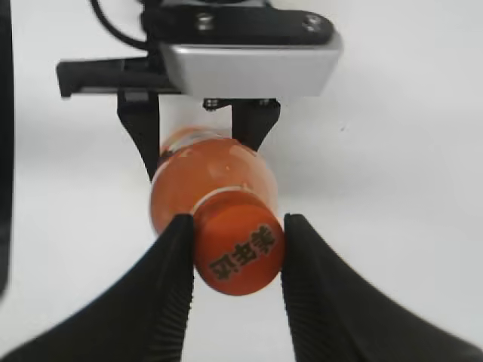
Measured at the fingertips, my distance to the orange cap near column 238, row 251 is 0.5 in.
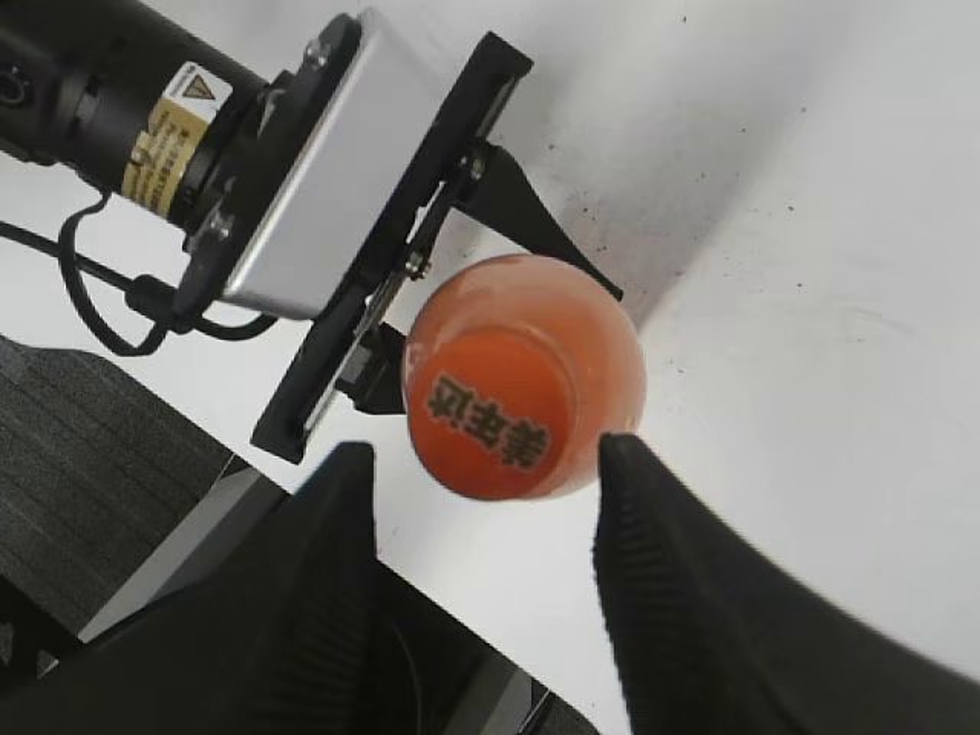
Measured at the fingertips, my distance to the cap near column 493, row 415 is 0.5 in.
